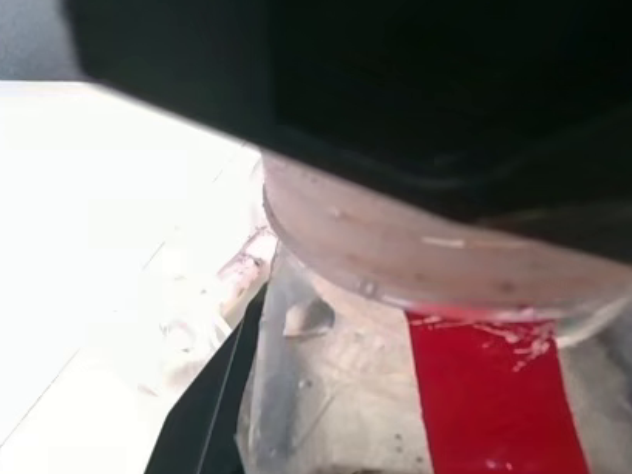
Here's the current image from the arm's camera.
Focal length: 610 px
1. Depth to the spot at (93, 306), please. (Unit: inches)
Roughly 12.4 inches.
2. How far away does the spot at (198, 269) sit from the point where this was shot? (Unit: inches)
Roughly 13.0 inches from the viewpoint.
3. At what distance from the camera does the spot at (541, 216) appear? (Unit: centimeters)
6.0 centimeters.
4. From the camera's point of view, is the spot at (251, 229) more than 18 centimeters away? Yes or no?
yes
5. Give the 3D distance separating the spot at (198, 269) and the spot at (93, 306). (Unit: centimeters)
Straight line: 5.3 centimeters.
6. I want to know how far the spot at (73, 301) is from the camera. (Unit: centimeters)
Somewhere near 32.2 centimeters.
